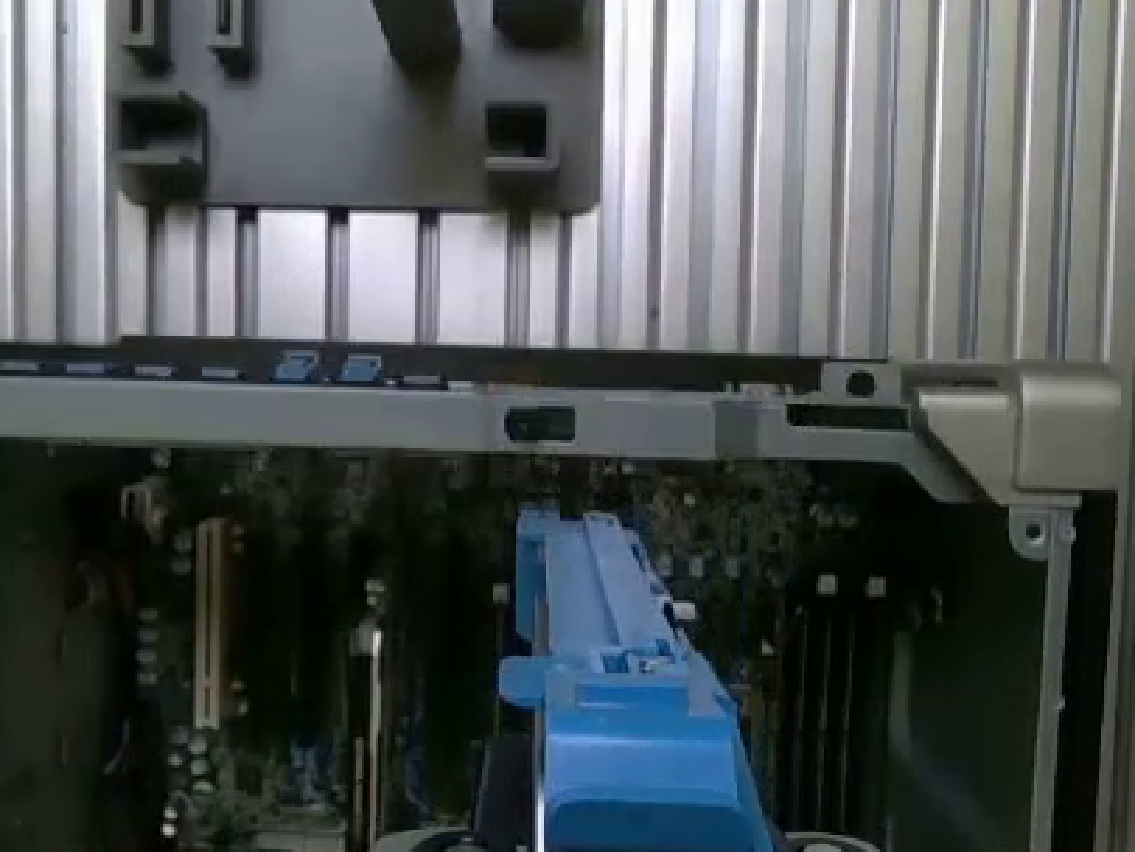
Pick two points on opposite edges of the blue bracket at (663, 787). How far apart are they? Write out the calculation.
Actual span: about 2.2 cm
Edge pixels: (539, 808), (749, 774)
Apparent span = sqrt((749 - 539)^2 + (808 - 774)^2) = 213 px
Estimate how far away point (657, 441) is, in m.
0.315
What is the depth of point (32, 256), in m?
0.475
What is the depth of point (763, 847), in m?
0.109
